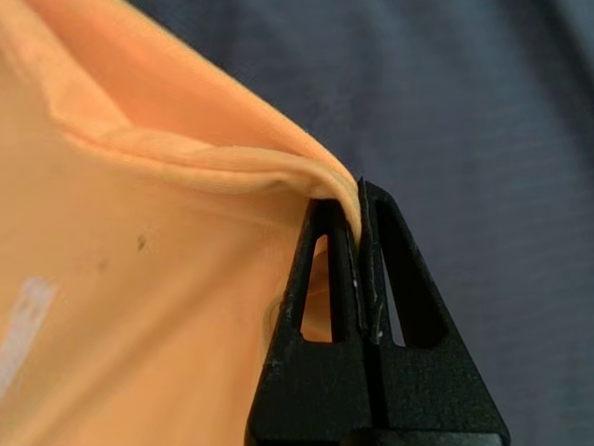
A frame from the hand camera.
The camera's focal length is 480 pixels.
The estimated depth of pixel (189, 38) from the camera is 184 mm.
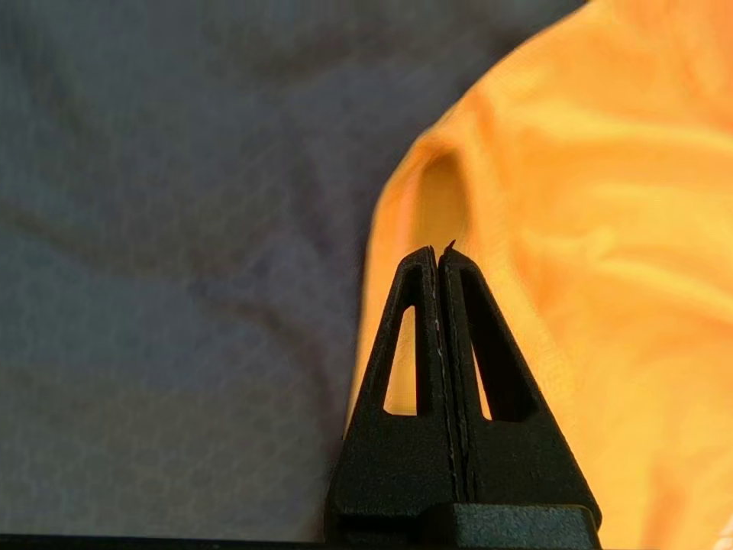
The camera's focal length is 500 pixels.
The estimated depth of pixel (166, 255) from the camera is 147 mm.
